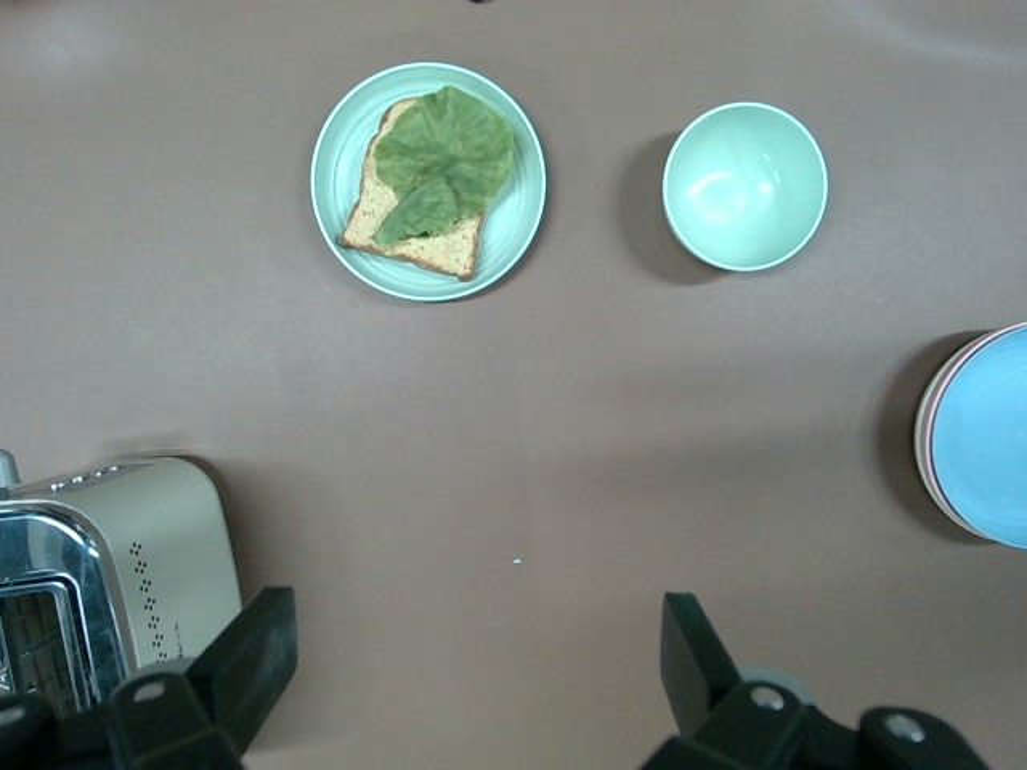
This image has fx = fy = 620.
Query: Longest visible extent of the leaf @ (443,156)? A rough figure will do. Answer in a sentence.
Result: I make the leaf @ (443,156) about 0.15 m.
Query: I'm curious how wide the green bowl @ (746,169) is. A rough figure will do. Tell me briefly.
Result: Around 0.13 m, I'd say.
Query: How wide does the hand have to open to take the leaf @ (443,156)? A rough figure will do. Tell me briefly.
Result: 0.10 m, roughly.
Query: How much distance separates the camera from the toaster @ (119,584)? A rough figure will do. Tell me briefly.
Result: 0.40 m, roughly.
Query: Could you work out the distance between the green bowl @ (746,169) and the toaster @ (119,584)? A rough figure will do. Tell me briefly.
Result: Close to 0.58 m.
